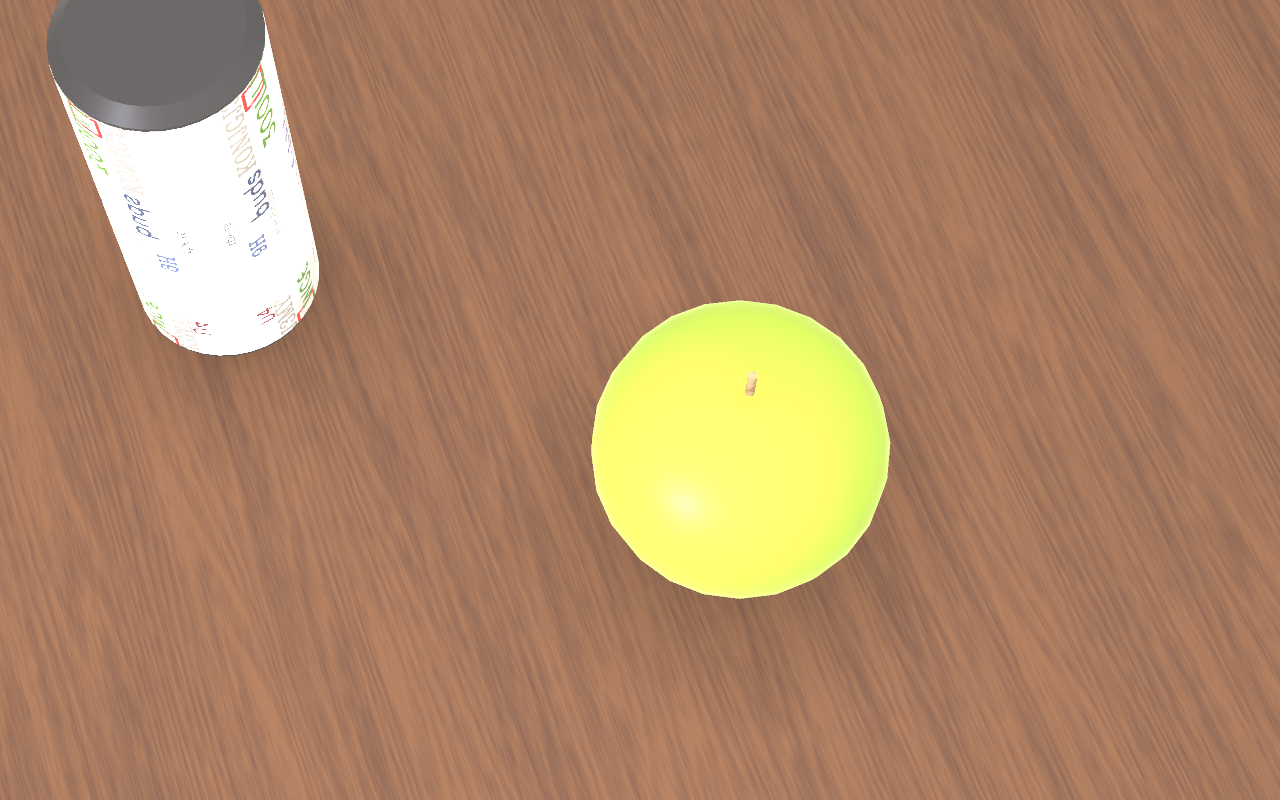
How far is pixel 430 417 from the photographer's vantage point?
0.645m

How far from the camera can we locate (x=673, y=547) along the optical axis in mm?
577

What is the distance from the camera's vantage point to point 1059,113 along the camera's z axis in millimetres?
693

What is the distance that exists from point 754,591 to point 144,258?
18.7cm

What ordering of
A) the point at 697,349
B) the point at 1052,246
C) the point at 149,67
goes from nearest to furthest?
the point at 149,67 < the point at 697,349 < the point at 1052,246

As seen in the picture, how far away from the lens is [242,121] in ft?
1.795

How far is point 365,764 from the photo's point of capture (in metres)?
0.602

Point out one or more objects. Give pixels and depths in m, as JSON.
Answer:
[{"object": "can", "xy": [191, 163], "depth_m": 0.549}]

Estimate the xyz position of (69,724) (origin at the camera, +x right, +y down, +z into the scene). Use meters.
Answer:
(-0.155, 0.088, 0.605)

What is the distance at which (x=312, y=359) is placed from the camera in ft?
2.138

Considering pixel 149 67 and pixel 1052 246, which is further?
pixel 1052 246

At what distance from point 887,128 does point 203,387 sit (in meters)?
0.223

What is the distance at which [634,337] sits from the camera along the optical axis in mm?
657

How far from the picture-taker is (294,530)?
2.065ft

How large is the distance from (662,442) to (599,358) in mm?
89

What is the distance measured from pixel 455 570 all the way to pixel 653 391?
90mm

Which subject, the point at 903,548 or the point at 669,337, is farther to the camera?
the point at 903,548

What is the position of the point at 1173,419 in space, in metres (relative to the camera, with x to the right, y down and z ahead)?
(0.156, 0.006, 0.651)
